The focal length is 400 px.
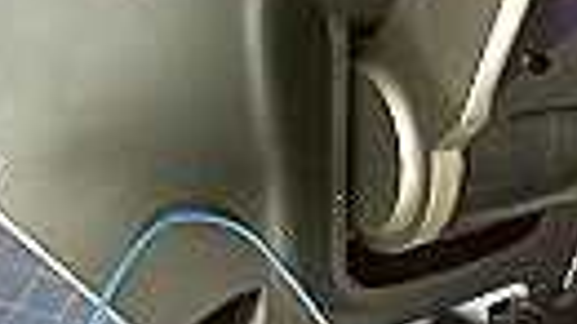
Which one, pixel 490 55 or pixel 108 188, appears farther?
pixel 108 188

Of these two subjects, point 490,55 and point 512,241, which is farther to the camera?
point 512,241

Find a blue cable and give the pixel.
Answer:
(166, 224)

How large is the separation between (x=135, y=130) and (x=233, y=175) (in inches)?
2.38

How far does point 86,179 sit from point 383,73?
16.6 cm

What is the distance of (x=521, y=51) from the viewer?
15.5 centimetres

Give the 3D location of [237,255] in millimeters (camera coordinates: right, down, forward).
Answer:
(-32, 58, 252)

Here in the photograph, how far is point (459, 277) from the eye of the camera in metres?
0.293

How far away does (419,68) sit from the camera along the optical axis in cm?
18.6

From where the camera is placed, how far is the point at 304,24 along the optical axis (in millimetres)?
222

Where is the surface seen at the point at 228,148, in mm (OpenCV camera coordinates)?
(-36, -8, 241)

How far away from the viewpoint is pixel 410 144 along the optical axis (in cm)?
19.0

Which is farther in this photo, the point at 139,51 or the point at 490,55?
the point at 139,51

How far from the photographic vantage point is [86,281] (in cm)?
21.9

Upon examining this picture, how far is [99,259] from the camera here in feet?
0.724

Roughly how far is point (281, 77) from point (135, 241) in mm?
125

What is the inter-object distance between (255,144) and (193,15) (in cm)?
8.1

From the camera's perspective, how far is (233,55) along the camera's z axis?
0.769ft
